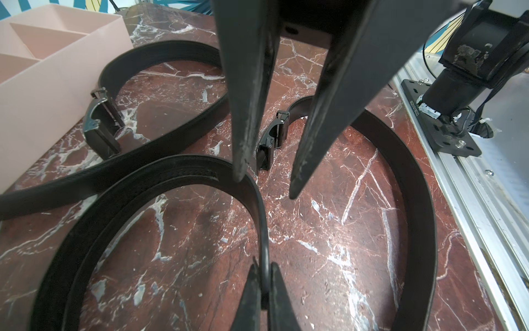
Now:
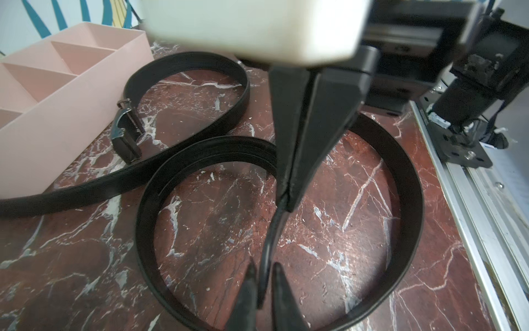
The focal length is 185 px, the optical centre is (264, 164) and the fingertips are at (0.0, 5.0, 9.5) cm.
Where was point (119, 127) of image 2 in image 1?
[93, 118]
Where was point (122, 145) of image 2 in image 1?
[97, 138]
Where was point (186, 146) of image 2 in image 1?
[171, 140]
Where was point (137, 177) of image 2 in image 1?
[116, 174]
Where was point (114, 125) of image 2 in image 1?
[87, 117]
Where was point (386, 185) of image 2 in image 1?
[383, 175]
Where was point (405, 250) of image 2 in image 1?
[409, 239]
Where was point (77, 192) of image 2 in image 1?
[44, 192]
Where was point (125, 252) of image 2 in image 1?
[103, 259]
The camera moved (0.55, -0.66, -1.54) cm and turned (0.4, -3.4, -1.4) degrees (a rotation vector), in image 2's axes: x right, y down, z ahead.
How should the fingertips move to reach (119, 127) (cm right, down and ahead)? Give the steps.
In image 1: (93, 118)
Lens distortion: small
Corrected for the turn = (93, 118) rotated by (-0.4, 3.4, 1.4) degrees = (114, 118)
Parallax in y = 118 - 127 = -9 px, too small to triangulate
Depth by eye ≈ 22.7 cm
Right of the camera ≈ -17.8 cm
Down from the camera ≈ -4.3 cm
From the fingertips = (right, down, depth) - fingertips = (-17.8, -4.3, 22.7) - (0.0, 5.0, 9.5) = (-17.8, -9.3, 13.2) cm
Is that point where the fingertips would close? no
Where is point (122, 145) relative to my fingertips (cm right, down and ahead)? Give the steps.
In image 1: (97, 138)
Lens distortion: small
Corrected for the turn = (97, 138) rotated by (-0.4, 3.4, 1.4) degrees = (117, 137)
Parallax in y = 137 - 145 = -8 px, too small to triangulate
Depth by eye ≈ 22.2 cm
Right of the camera = (x - centre x) · depth / focal length = (122 - 264) · 22.2 / 185 = -17.0 cm
Down from the camera = (y - centre y) · depth / focal length = (145 - 164) · 22.2 / 185 = -2.3 cm
From the fingertips = (right, down, depth) - fingertips = (-17.0, -2.3, 22.2) - (0.0, 5.0, 9.5) = (-17.0, -7.3, 12.7) cm
Is that point where the fingertips would close? no
